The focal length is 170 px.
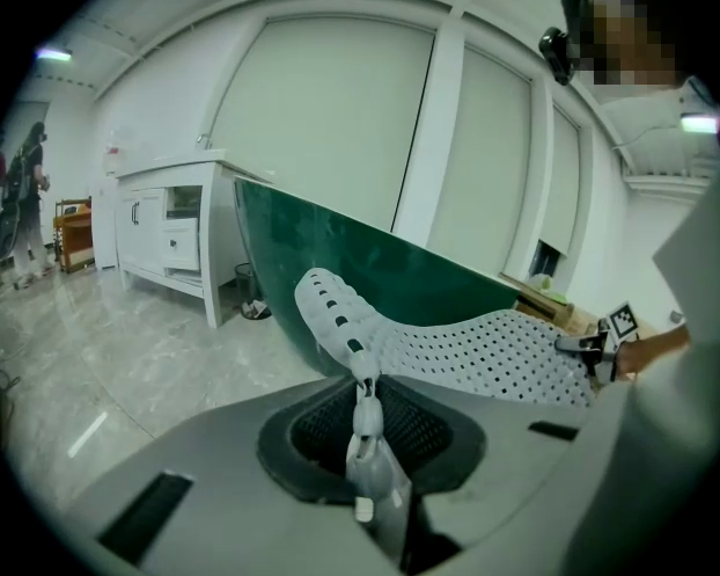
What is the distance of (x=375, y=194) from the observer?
1.044 meters

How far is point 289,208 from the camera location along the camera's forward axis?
31.6 centimetres

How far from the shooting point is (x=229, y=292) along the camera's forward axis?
1051 mm

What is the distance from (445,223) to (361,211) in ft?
1.913

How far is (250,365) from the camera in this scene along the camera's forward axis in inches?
23.09

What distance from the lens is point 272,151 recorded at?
0.920 metres

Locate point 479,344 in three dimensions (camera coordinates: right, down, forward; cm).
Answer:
(26.3, 12.6, 32.9)

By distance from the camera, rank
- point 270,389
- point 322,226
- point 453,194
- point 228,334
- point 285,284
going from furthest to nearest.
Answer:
point 453,194 > point 228,334 > point 270,389 > point 285,284 > point 322,226

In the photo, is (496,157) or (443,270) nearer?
(443,270)

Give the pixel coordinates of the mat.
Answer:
(478,351)

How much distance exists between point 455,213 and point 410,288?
0.999 metres

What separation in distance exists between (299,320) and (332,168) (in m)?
0.998

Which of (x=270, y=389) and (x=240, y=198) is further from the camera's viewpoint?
(x=270, y=389)

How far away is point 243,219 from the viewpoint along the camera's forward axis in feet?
1.255

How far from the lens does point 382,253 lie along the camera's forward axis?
0.372m

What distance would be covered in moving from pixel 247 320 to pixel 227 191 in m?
0.641

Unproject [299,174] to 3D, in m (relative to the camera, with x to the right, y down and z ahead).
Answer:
(-0.398, -0.740, 0.988)

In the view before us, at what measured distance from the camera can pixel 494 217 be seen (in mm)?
1070
